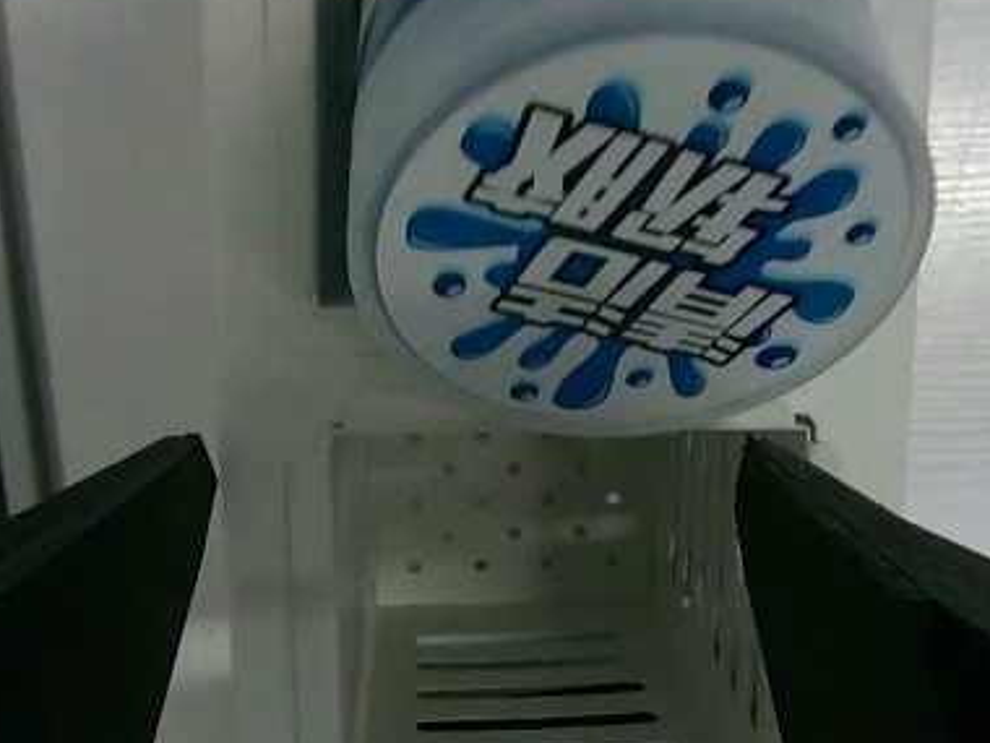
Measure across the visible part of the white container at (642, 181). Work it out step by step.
Physical size: about 5.4 cm
Edges: (363, 79), (892, 79)
Size in pixels = 892 - 363 = 529 px
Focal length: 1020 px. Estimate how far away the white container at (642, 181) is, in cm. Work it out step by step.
Depth = focal length * physical size / size in pixels = 1020 * 5.4 / 529 = 10.4 cm
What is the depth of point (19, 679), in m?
0.094
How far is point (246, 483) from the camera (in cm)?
15.1
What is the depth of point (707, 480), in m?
0.215
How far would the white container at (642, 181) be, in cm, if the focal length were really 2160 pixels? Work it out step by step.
Depth = focal length * physical size / size in pixels = 2160 * 5.4 / 529 = 22.0 cm
